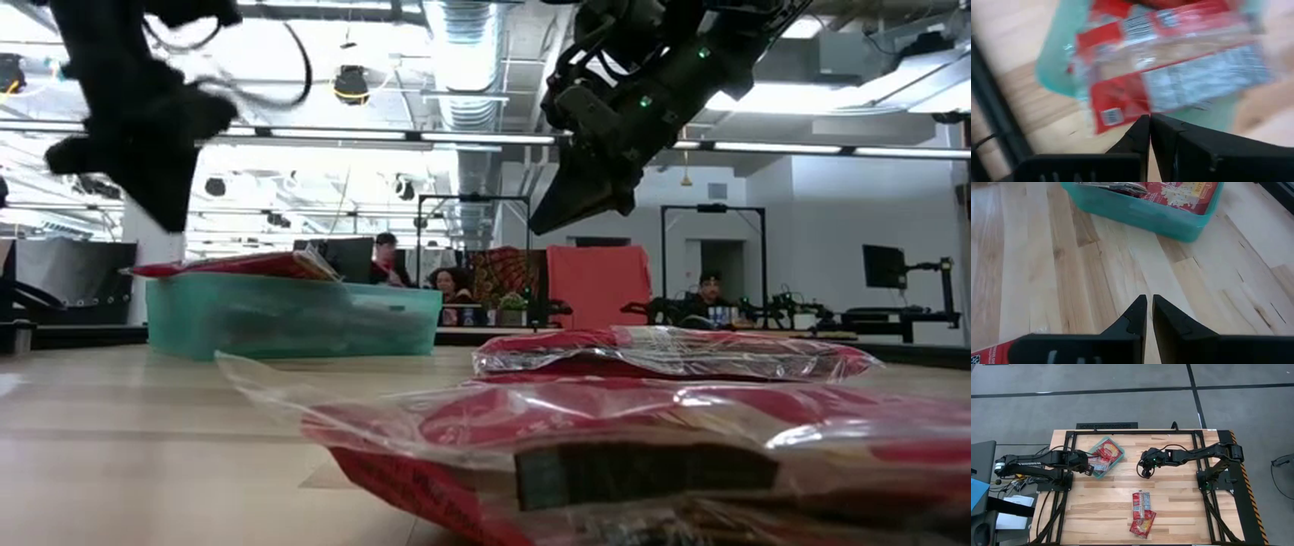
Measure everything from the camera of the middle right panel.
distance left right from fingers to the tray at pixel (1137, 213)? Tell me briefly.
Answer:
For the tray at pixel (1137, 213): 0.6 cm left.
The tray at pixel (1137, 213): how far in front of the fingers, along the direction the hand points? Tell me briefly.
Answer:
17.7 cm more.
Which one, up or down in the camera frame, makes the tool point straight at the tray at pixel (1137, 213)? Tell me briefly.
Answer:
Camera frame says up.
